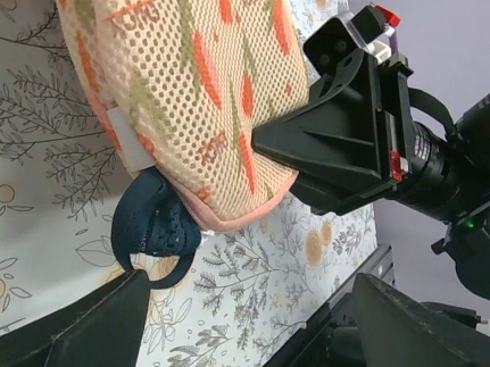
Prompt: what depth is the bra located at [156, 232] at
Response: The camera is 17.1 cm from the bra located at [156, 232].

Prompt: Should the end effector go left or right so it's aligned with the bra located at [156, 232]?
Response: For the bra located at [156, 232], it's left.

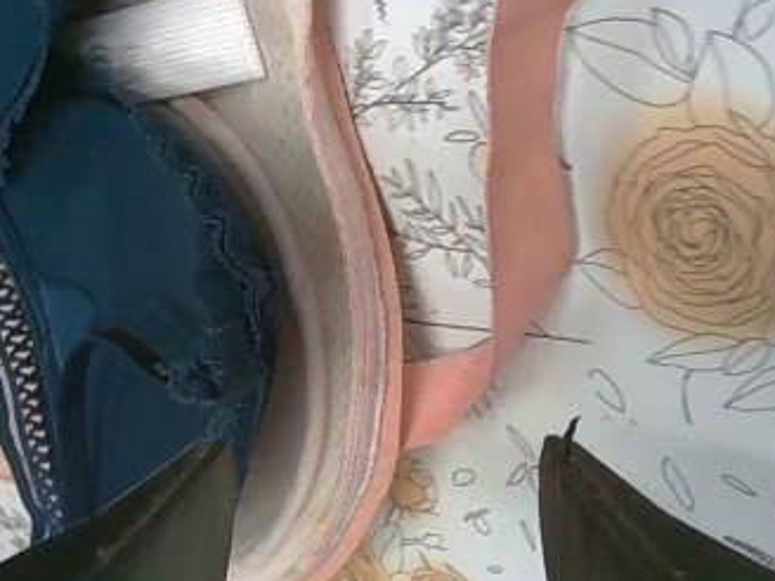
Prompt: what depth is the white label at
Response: The camera is 21.9 cm from the white label.

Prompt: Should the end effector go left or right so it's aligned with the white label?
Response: For the white label, it's left.

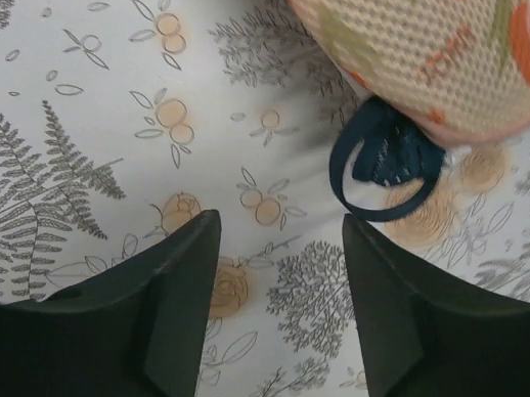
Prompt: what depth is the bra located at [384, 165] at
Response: The camera is 14.2 cm from the bra located at [384, 165].

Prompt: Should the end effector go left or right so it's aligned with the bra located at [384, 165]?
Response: For the bra located at [384, 165], it's right.

